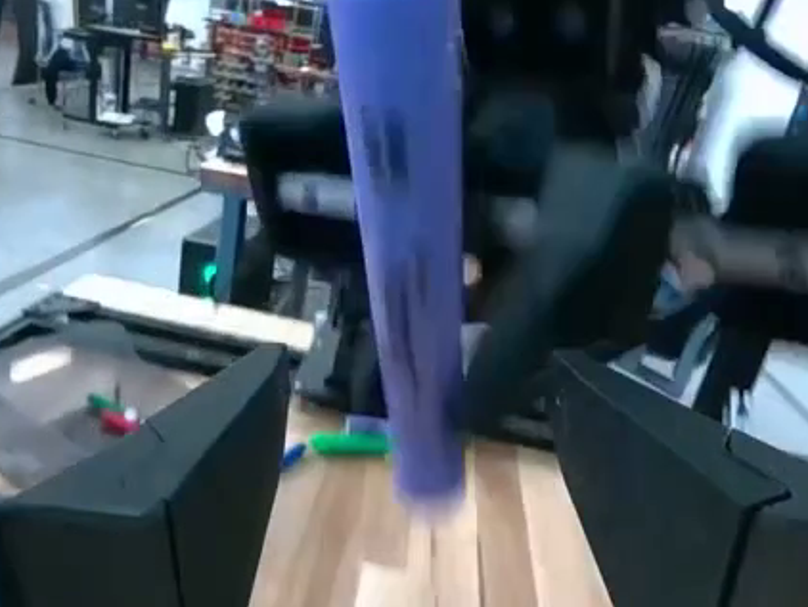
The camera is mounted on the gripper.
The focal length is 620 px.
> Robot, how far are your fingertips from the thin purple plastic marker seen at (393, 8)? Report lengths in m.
About 0.061 metres from the thin purple plastic marker seen at (393, 8).
